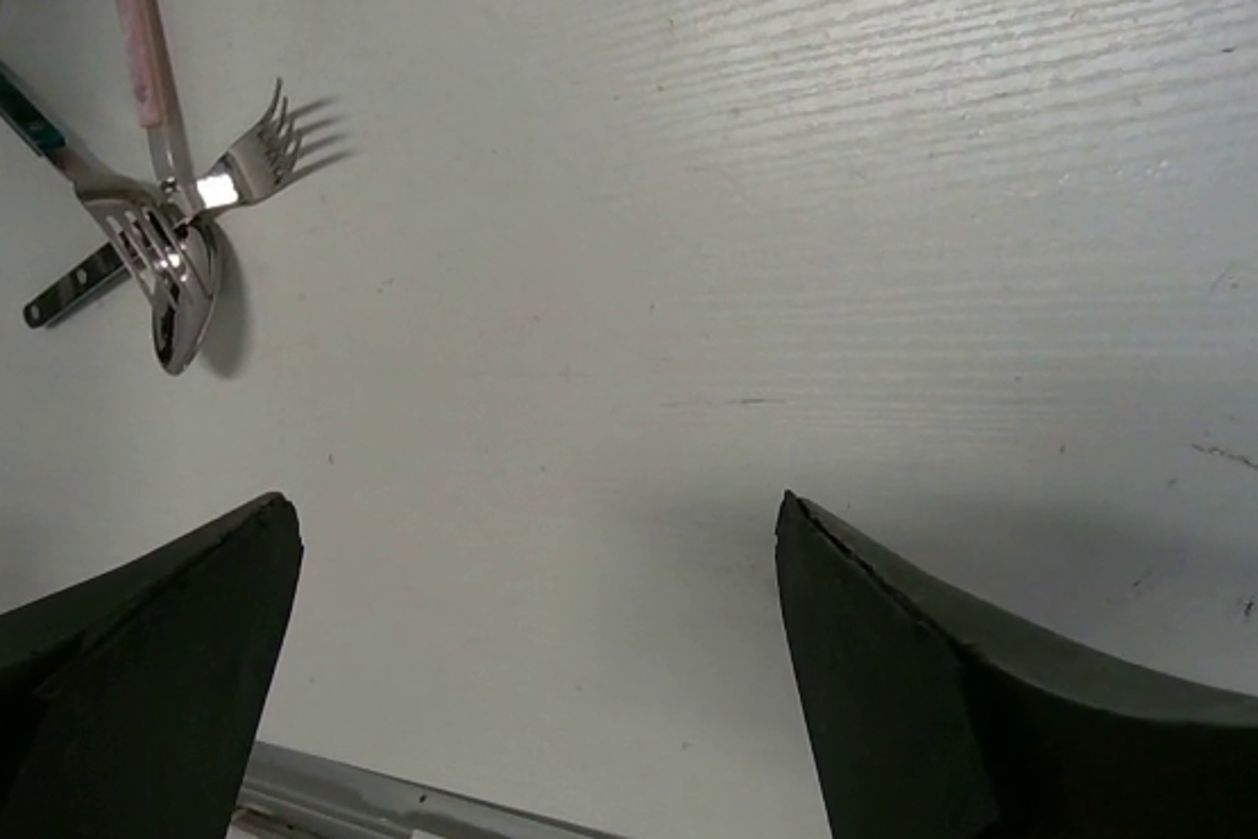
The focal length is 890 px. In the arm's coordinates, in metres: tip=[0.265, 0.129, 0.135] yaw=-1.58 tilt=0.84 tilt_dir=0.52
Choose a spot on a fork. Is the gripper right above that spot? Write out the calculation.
Fork: pixel (268, 141)
Going straight down, the gripper lands at: (767, 403)
Gap right in the image ≈ -0.190 m
Gap up in the image ≈ 0.082 m
Image right, in the arm's axes = (cos(yaw), sin(yaw)) = (cos(-1.58), sin(-1.58)) = (-0.009, -1.000)
Image up, in the arm's axes = (-sin(yaw), cos(yaw)) = (1.000, -0.009)
Move = gap right × image right + gap up × image up = -0.190 × (-0.009, -1.000) + 0.082 × (1.000, -0.009) = (0.084, 0.189) m
Target = tip + move = (0.265, 0.129) + (0.084, 0.189) = (0.349, 0.318) m
Length of the move = √(0.084² + 0.189²) = 0.207 m
Lined up (within 0.02 m)? 0.207 ≥ 0.02, so no
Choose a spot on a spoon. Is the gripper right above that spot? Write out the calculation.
Spoon: pixel (180, 320)
Going straight down, the gripper lands at: (767, 403)
Gap right in the image ≈ -0.224 m
Gap up in the image ≈ 0.016 m
Image right, in the arm's axes = (cos(yaw), sin(yaw)) = (cos(-1.58), sin(-1.58)) = (-0.009, -1.000)
Image up, in the arm's axes = (-sin(yaw), cos(yaw)) = (1.000, -0.009)
Move = gap right × image right + gap up × image up = -0.224 × (-0.009, -1.000) + 0.016 × (1.000, -0.009) = (0.018, 0.224) m
Target = tip + move = (0.265, 0.129) + (0.018, 0.224) = (0.283, 0.353) m
Length of the move = √(0.018² + 0.224²) = 0.225 m
Lined up (within 0.02 m)? 0.225 ≥ 0.02, so no
